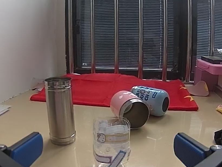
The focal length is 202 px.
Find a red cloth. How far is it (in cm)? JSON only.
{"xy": [108, 88], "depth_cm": 83.2}
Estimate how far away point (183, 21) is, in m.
1.004
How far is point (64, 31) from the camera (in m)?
1.185
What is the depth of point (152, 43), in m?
1.072
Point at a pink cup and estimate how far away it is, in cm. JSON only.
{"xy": [130, 106], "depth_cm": 50.7}
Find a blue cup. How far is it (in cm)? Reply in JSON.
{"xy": [151, 97], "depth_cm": 58.5}
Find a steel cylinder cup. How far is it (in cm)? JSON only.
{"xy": [60, 110], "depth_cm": 42.9}
